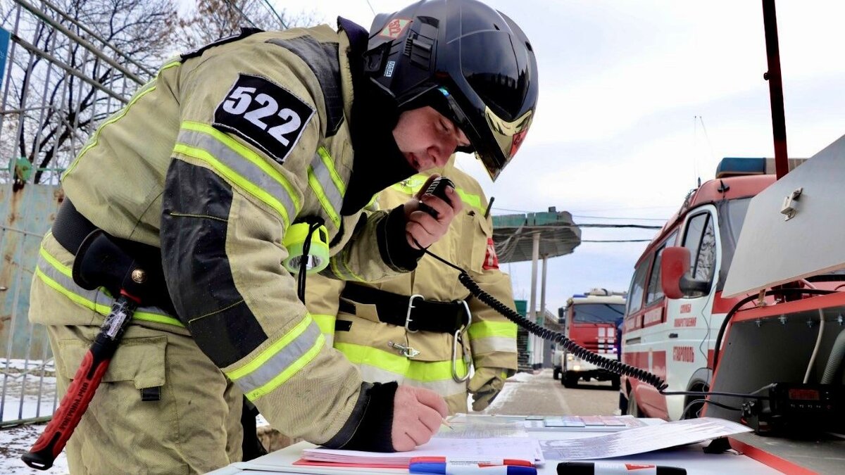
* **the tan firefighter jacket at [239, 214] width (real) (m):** 0.5
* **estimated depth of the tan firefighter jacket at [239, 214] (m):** 1.2
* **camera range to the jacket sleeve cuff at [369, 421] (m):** 1.2
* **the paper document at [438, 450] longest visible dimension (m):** 0.3
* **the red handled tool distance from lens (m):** 1.3
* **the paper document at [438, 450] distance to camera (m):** 1.3
